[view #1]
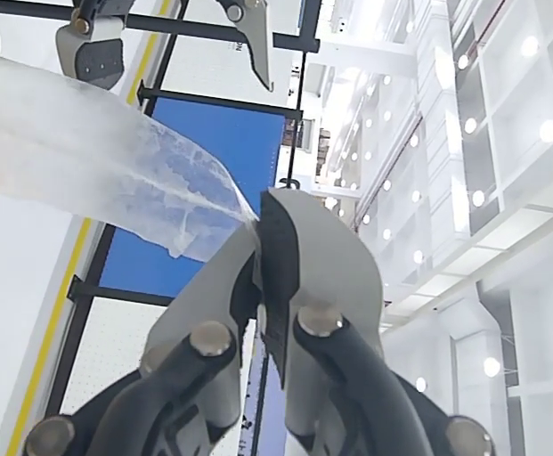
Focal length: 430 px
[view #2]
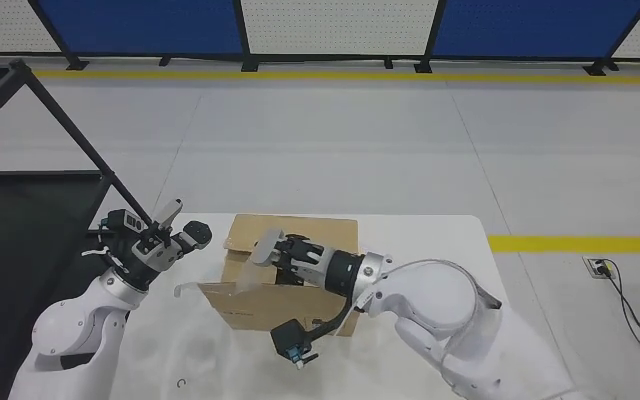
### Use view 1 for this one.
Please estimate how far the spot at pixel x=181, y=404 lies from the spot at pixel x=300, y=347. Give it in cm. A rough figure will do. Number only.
2

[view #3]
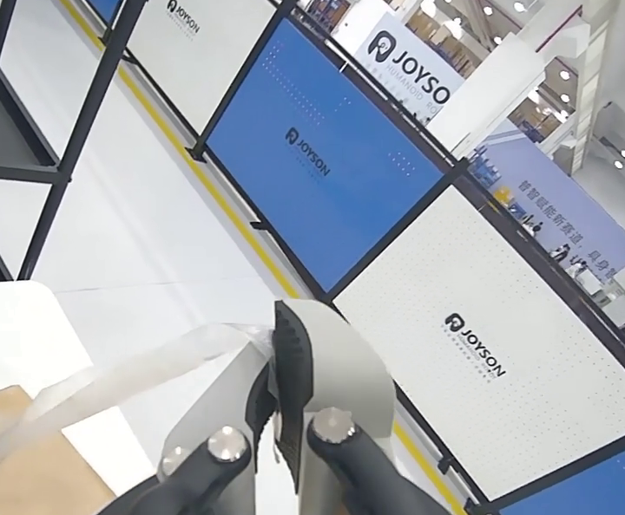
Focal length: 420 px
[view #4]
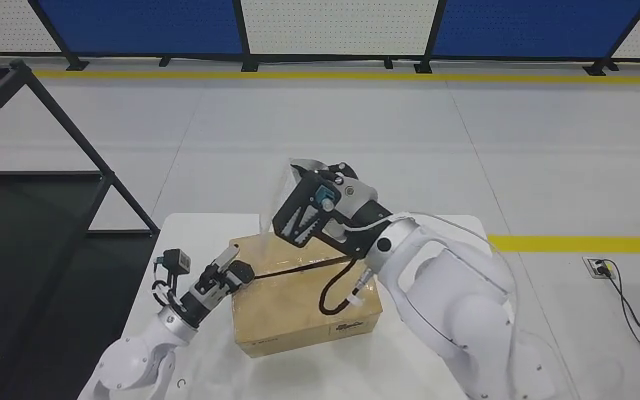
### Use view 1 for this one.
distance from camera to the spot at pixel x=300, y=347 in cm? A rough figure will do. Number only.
8

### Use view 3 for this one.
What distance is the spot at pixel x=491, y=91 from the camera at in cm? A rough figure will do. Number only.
446

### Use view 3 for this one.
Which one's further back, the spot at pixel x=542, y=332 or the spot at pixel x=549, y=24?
spot at pixel x=549, y=24

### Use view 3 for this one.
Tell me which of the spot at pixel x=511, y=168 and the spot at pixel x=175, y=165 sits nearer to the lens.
spot at pixel x=175, y=165

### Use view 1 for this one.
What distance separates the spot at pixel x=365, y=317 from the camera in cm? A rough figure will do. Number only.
9

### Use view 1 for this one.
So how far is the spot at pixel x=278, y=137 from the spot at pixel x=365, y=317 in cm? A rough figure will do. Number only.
260

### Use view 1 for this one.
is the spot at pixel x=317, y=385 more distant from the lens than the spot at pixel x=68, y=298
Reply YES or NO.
NO

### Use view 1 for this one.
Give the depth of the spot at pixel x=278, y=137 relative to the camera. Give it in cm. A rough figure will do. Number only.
264

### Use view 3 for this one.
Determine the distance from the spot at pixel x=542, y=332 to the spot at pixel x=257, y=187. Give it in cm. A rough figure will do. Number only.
170

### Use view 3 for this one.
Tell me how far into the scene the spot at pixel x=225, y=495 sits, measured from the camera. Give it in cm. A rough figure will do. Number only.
7

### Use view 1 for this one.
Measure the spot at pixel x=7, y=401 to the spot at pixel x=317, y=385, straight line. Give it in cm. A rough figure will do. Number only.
211

